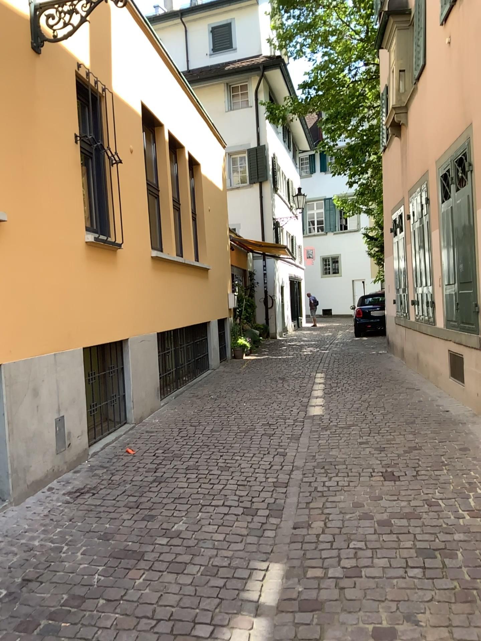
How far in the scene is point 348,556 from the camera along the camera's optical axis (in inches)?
116

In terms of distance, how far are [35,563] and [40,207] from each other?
8.87 feet

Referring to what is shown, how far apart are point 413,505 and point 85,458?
2.87m

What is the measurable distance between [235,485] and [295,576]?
4.52ft

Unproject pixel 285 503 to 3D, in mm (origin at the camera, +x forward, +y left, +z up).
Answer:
(3758, -311, -1302)

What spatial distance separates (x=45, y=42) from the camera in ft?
14.8

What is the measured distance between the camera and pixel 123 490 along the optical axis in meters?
4.07

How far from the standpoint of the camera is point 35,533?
3371 millimetres

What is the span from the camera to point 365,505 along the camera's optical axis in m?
3.59

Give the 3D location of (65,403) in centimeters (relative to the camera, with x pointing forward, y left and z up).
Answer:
(461, 153, -73)

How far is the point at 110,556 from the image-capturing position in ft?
10.1

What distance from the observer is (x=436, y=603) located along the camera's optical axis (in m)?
2.45

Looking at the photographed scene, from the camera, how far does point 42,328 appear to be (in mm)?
4309

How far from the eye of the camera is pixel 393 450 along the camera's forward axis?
185 inches

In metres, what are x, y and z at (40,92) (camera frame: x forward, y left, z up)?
(4.47, 1.69, 1.90)

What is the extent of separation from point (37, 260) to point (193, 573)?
2.70m
